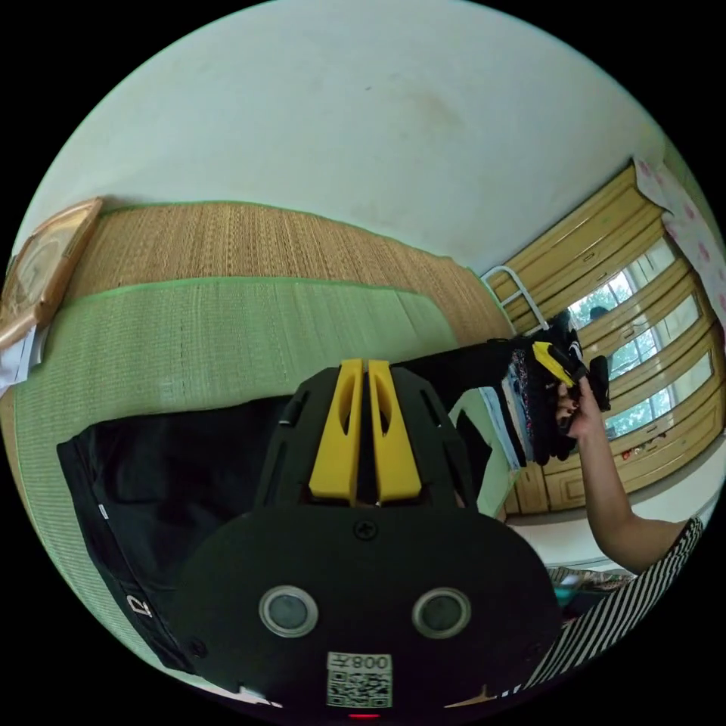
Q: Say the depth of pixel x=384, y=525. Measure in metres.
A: 0.047 m
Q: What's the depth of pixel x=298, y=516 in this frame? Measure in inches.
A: 1.9 in
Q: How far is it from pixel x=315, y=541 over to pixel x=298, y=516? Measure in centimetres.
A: 0.9 cm
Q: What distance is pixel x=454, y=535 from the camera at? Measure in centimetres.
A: 4.3 cm
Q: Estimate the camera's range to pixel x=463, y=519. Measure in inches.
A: 1.9 in
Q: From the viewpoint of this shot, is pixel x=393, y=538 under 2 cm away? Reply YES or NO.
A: NO
